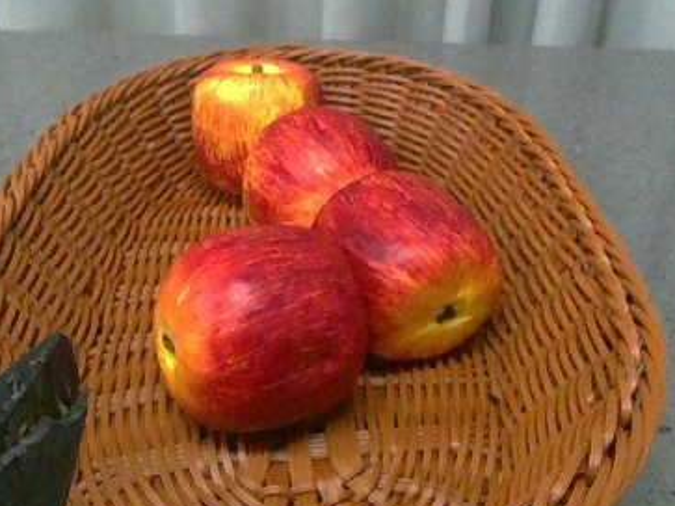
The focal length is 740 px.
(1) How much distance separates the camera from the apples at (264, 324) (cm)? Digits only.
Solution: 23.2
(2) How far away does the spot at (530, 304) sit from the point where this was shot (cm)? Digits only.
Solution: 29.3
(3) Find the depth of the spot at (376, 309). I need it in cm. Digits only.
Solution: 26.2
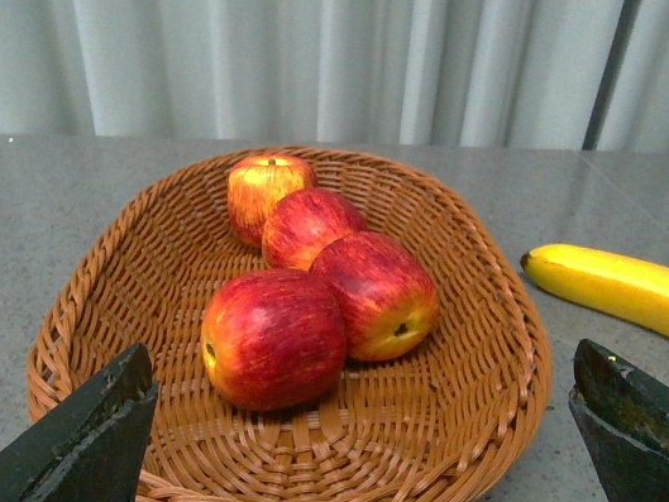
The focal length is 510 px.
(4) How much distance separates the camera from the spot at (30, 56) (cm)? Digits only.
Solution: 60.8
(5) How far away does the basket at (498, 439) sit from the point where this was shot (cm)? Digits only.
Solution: 18.5
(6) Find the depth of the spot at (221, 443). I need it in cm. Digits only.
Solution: 23.8
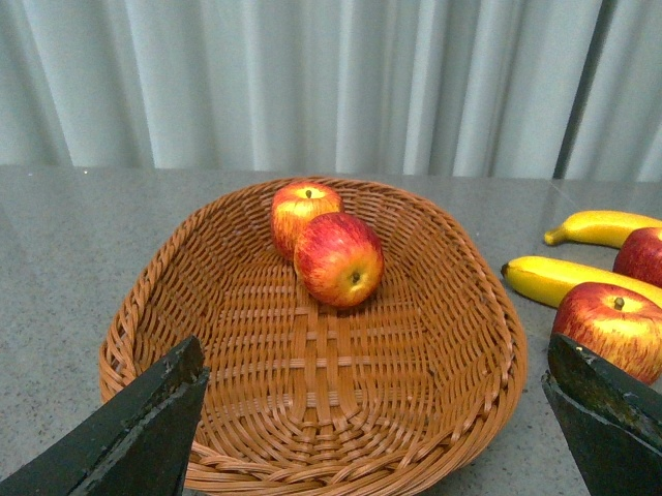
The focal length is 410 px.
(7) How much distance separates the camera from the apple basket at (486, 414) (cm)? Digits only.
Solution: 18.1
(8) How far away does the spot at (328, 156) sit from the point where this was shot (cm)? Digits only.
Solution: 66.7
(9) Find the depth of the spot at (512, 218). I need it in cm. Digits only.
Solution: 51.7
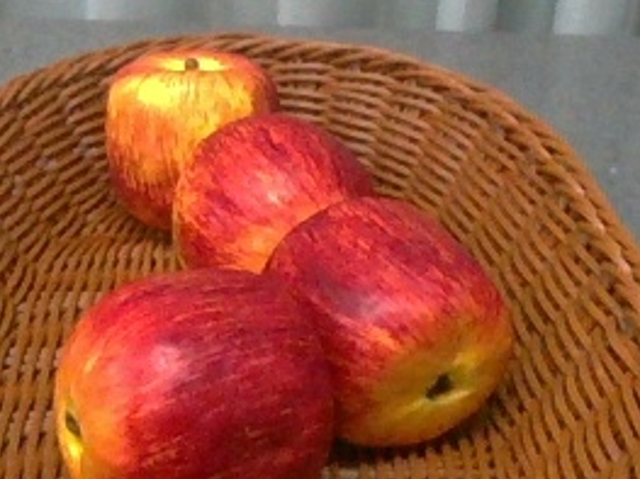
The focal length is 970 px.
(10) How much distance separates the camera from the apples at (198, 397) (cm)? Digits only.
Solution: 22.8
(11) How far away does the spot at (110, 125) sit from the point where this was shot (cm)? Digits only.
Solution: 36.4
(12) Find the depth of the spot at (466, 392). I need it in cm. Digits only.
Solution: 27.4
